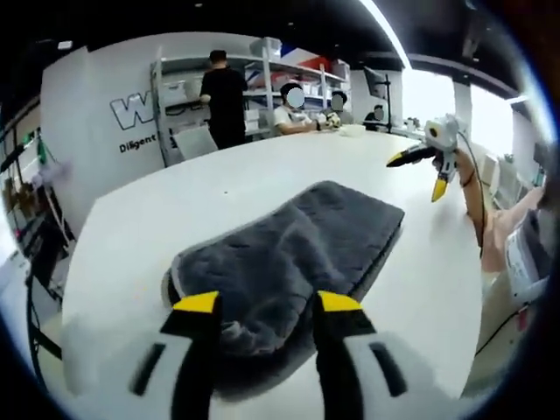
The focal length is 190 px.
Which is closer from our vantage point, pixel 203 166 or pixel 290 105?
pixel 203 166

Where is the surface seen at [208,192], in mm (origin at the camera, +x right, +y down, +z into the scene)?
(-177, -44, 469)

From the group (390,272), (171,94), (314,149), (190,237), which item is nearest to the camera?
(390,272)

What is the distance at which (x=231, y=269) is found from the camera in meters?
0.19

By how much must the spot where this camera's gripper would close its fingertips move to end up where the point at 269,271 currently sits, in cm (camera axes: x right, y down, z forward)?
(-0.3, 1.6, 6.5)

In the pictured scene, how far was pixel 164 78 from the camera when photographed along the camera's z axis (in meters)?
1.64

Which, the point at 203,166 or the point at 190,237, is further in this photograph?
the point at 203,166

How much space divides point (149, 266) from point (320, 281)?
26.7 cm

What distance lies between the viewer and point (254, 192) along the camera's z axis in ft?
1.46

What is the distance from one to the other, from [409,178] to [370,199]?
33.7cm

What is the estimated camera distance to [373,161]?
63.1cm

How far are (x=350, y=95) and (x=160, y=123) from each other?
17.110 feet

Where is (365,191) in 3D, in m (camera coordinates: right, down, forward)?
(0.223, -0.045, 0.413)

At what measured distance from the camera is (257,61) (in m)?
2.03

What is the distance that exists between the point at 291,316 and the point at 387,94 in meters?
2.47

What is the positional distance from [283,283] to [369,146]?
977 mm

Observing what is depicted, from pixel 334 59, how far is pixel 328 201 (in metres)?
5.96

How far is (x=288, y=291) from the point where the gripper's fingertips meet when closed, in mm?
51

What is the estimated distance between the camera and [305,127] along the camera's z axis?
1.45 metres

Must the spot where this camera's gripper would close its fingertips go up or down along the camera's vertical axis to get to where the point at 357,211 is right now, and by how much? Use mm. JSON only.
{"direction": "up", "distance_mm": 47}

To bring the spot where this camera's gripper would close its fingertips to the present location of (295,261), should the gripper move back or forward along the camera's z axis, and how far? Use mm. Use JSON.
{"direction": "forward", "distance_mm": 74}

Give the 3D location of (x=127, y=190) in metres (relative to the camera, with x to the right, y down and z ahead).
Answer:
(-0.650, -0.084, 0.614)

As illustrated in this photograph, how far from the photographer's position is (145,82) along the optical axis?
1.50 m

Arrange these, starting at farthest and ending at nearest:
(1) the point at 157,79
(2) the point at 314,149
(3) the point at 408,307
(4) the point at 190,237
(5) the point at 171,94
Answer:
(5) the point at 171,94 > (1) the point at 157,79 > (2) the point at 314,149 > (4) the point at 190,237 > (3) the point at 408,307

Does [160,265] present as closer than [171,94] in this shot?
Yes

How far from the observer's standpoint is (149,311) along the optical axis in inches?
6.76

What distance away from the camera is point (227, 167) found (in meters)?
0.66
